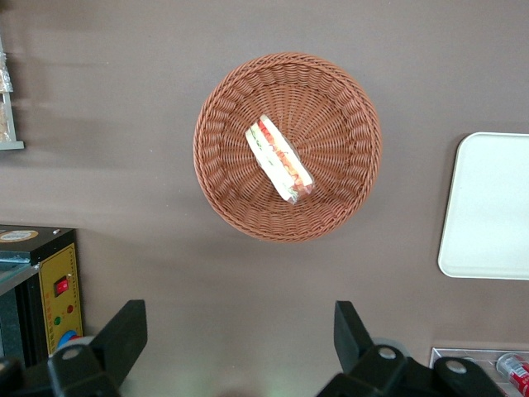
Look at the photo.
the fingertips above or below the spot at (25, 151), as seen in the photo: below
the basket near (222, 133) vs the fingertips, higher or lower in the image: higher
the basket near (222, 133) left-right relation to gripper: left
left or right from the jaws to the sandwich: right
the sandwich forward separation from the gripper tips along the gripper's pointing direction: 32 cm
